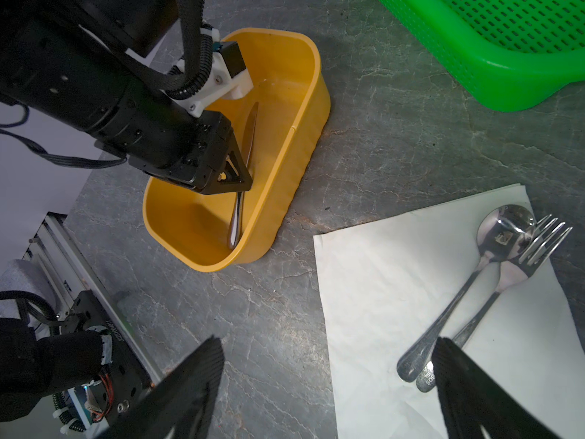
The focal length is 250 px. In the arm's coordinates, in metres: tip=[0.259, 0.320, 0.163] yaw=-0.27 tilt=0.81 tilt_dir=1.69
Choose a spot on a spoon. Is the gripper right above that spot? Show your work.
Spoon: pixel (462, 293)
Going straight down, the gripper lands at: (382, 311)
Offset right in the image ≈ 0.067 m
Offset up in the image ≈ 0.016 m
Image right, in the arm's axes = (cos(yaw), sin(yaw)) = (cos(-0.27), sin(-0.27)) = (0.964, -0.267)
Image up, in the arm's axes = (-sin(yaw), cos(yaw)) = (0.267, 0.964)
Move = offset right × image right + offset up × image up = 0.067 × (0.964, -0.267) + 0.016 × (0.267, 0.964) = (0.069, -0.002) m
Target = tip + move = (0.259, 0.320) + (0.069, -0.002) = (0.328, 0.318) m
Distance to move = √(0.069² + (-0.002)²) = 0.069 m
Lined up (within 0.02 m)? 0.069 ≥ 0.02, so no
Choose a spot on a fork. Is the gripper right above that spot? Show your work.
Fork: pixel (515, 271)
Going straight down, the gripper lands at: (382, 311)
Offset right in the image ≈ 0.107 m
Offset up in the image ≈ 0.031 m
Image right, in the arm's axes = (cos(yaw), sin(yaw)) = (cos(-0.27), sin(-0.27)) = (0.964, -0.267)
Image up, in the arm's axes = (-sin(yaw), cos(yaw)) = (0.267, 0.964)
Move = offset right × image right + offset up × image up = 0.107 × (0.964, -0.267) + 0.031 × (0.267, 0.964) = (0.111, 0.001) m
Target = tip + move = (0.259, 0.320) + (0.111, 0.001) = (0.370, 0.321) m
Distance to move = √(0.111² + 0.001²) = 0.111 m
Lined up (within 0.02 m)? 0.111 ≥ 0.02, so no
